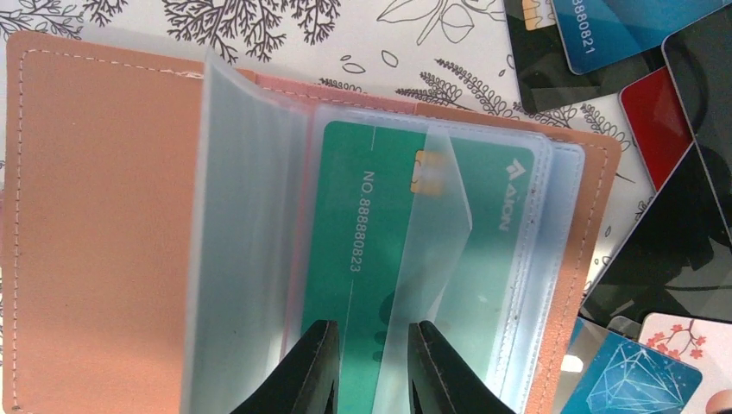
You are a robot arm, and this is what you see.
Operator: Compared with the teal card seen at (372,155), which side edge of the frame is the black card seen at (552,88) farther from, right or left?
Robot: left
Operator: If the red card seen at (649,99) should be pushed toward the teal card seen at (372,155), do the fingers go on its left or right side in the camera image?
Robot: right
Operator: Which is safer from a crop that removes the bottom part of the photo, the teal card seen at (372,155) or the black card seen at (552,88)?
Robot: the black card
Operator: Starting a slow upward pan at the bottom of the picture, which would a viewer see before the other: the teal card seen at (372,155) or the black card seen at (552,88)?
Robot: the teal card
